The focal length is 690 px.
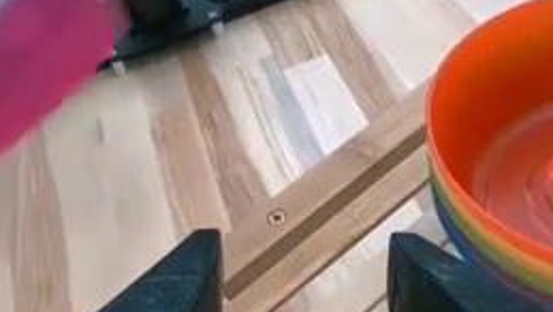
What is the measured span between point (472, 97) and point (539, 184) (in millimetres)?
37

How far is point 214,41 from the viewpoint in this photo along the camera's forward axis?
2.312 ft

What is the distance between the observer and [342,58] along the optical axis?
64.4cm

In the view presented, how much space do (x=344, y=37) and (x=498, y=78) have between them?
0.427 metres

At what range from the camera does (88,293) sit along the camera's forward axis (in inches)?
20.82

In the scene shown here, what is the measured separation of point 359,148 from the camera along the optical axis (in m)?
0.332

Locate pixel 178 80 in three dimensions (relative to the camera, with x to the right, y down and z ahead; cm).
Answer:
(-9.7, -7.5, 68.0)

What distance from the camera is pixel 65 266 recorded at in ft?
1.818

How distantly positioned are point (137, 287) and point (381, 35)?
595mm

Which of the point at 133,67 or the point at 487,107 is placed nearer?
the point at 487,107

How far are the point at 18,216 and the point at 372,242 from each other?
15.81 inches

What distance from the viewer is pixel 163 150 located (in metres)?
0.616

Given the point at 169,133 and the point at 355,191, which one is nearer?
the point at 355,191

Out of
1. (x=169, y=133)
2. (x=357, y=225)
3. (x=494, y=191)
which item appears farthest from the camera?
(x=169, y=133)

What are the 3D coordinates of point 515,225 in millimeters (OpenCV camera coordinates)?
(77, 22, 229)

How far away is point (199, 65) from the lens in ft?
2.251

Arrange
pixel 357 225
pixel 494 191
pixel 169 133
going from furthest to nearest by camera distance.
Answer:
pixel 169 133 → pixel 357 225 → pixel 494 191

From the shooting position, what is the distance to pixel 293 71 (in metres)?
0.645

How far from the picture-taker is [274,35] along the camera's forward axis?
0.690 m

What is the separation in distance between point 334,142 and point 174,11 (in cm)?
24.0

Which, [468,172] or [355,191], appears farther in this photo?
[355,191]

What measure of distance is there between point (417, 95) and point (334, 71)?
0.289 metres

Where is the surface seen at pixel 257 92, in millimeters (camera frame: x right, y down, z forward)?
(-18, -58, 639)
